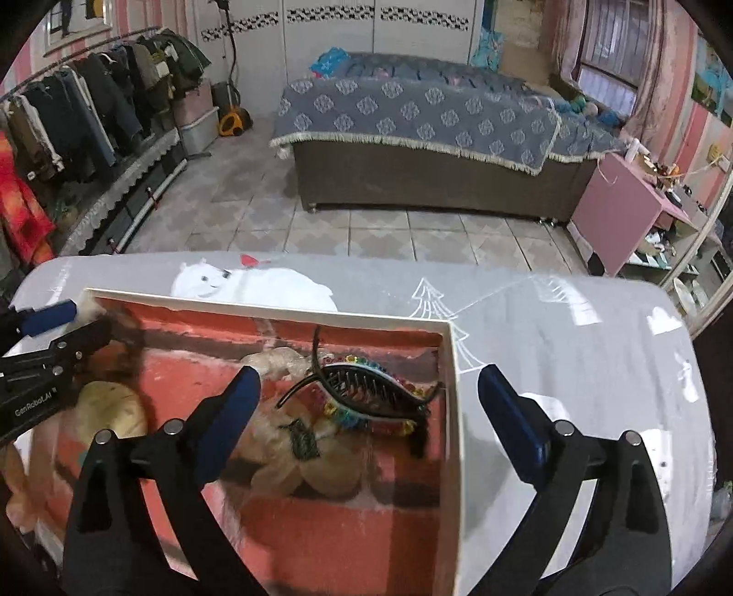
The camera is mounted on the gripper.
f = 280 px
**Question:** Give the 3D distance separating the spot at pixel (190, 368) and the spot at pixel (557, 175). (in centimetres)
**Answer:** 172.2 cm

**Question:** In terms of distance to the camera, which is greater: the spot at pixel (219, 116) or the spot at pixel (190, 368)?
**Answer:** the spot at pixel (219, 116)

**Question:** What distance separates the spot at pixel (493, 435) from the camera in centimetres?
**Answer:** 14.9 cm

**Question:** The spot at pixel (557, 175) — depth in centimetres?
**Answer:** 120.9 cm

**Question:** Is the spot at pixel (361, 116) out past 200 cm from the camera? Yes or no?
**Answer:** no

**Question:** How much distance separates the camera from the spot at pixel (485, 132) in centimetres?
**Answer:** 107.8 cm

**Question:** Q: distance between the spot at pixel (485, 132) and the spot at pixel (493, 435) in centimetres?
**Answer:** 132.9 cm

